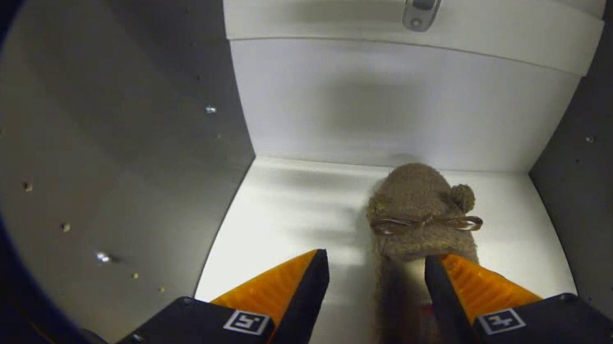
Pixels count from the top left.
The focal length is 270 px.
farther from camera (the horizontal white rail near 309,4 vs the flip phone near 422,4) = horizontal white rail
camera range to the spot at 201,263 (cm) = 21.1
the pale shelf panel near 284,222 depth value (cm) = 24.6
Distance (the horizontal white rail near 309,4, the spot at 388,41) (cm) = 7.0
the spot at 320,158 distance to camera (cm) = 29.4
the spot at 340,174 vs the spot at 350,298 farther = spot at 340,174
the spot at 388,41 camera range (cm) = 17.4
